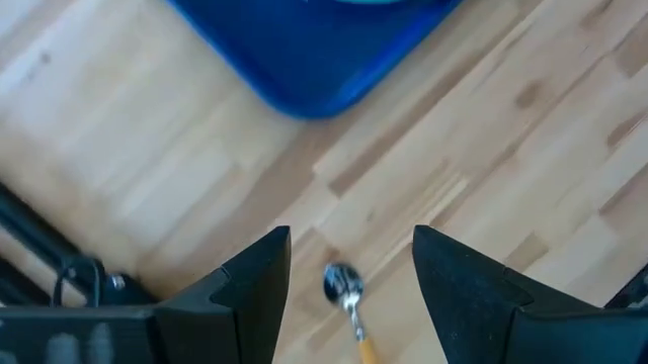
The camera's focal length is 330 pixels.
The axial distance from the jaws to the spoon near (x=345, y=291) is 20.2 cm.
